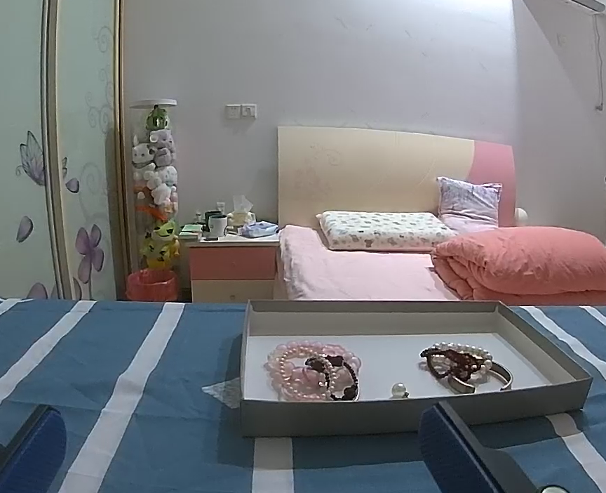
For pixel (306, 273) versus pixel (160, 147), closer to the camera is pixel (306, 273).
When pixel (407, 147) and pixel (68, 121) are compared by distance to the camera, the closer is pixel (68, 121).
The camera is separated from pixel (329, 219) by 221 centimetres.
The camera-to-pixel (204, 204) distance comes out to 240 centimetres.
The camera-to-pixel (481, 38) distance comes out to 235 centimetres.
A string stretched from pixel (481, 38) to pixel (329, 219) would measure 157 centimetres.
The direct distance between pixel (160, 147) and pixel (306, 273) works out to 106 centimetres.
